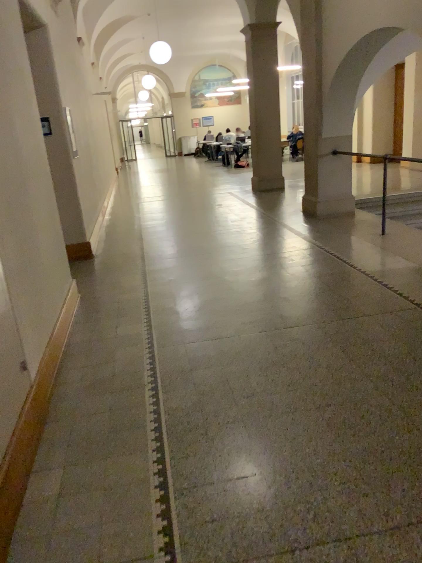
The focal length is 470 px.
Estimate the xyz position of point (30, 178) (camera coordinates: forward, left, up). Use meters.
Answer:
(2.95, 1.14, 0.62)

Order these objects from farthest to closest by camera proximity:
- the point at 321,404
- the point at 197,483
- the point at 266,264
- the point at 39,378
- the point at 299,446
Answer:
the point at 266,264 > the point at 39,378 > the point at 321,404 > the point at 299,446 > the point at 197,483

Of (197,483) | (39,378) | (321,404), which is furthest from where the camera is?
(39,378)

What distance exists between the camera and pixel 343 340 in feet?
10.4

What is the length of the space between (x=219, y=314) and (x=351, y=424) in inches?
65.4

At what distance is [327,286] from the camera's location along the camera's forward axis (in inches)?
165

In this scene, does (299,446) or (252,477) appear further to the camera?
(299,446)

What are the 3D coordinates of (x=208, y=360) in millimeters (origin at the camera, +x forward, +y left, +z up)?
(3080, 8, -564)

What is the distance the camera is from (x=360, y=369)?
9.20 feet

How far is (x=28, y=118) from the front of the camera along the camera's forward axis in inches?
115

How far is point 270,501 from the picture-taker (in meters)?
1.89

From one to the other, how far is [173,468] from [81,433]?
60 centimetres

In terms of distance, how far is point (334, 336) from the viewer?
325 cm

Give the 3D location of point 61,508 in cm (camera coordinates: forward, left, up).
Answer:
(196, 63, -98)

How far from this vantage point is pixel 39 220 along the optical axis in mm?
3219

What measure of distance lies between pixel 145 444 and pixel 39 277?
133 cm

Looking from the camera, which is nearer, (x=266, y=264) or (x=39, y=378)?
(x=39, y=378)

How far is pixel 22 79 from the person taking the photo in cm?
285

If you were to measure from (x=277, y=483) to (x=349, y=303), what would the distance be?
208 cm

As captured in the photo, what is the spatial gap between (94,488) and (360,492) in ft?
3.73

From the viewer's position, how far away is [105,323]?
384 centimetres

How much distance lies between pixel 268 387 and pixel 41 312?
1.51 m

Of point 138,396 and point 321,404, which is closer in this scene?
point 321,404
